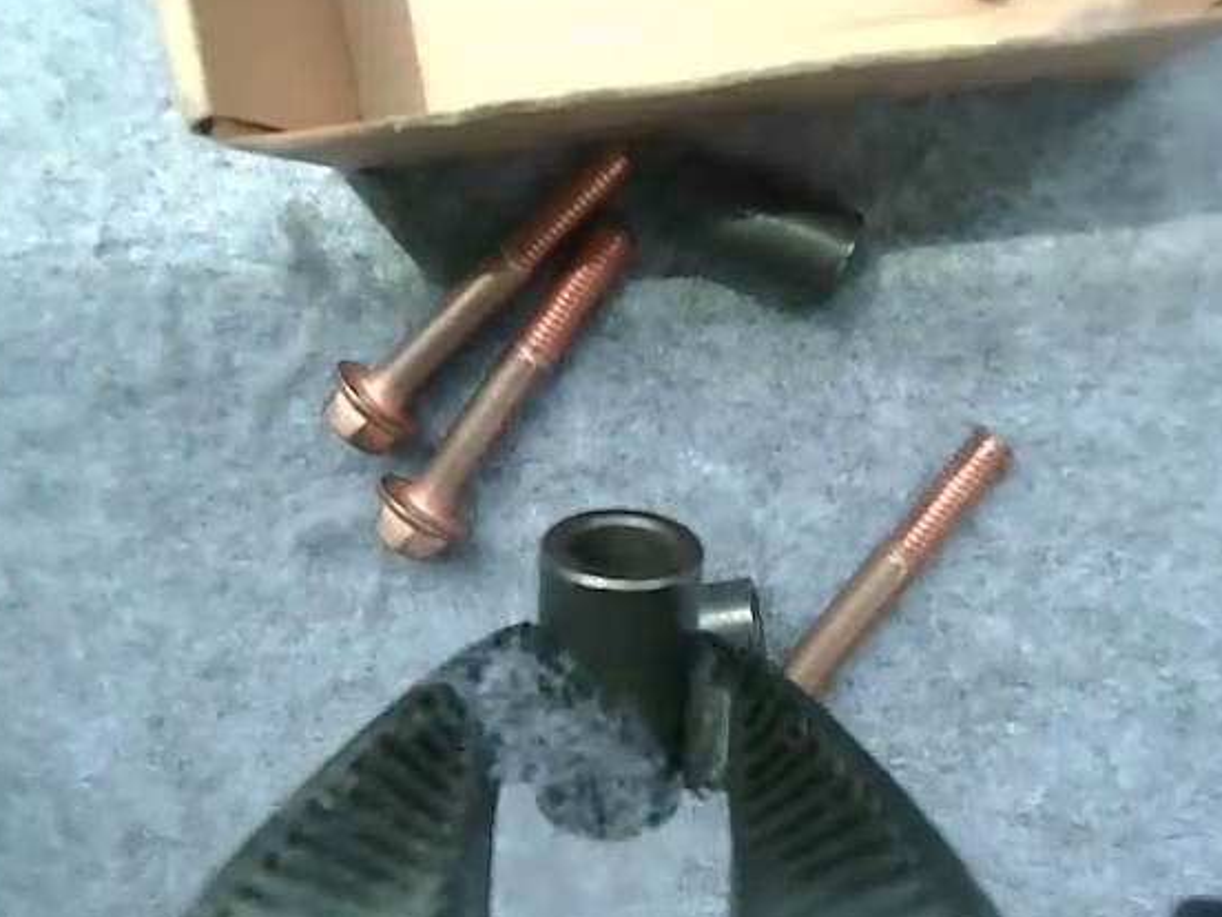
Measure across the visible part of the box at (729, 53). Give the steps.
Physical size ≈ 14.5 cm
Endpoints: (169, 53), (1169, 53)
Size in the image = 1169 - 169 = 1000 px
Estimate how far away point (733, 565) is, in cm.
20.1
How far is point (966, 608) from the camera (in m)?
0.20
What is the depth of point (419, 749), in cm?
9.7
